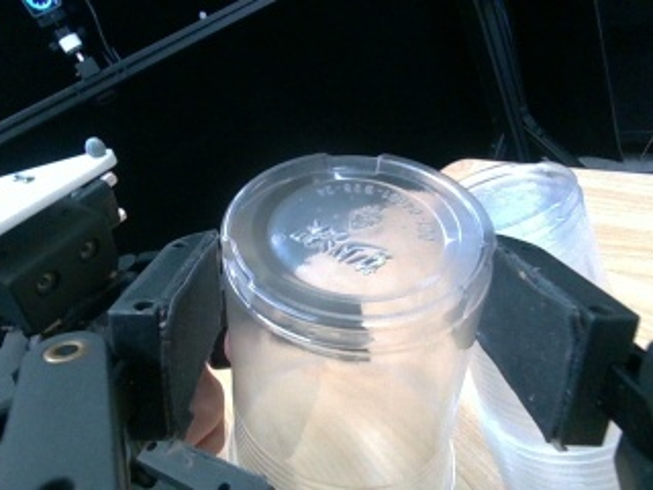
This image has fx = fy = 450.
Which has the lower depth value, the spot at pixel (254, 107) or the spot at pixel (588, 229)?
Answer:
the spot at pixel (588, 229)
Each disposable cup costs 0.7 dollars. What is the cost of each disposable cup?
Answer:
Each disposable cup costs 0.7 dollars.
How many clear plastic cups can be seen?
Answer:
Two
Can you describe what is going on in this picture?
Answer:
A black gripper is holding an upside-down clear plastic cup between its two jaws. Another see-through cup is behind it on the right, near a light wooden surface. The background is mostly dark, with some black framing and a white piece of equipment at the left.
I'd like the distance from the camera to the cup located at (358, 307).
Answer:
roughly 7.7 centimetres
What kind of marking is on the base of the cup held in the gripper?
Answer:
Raised, moulded lettering
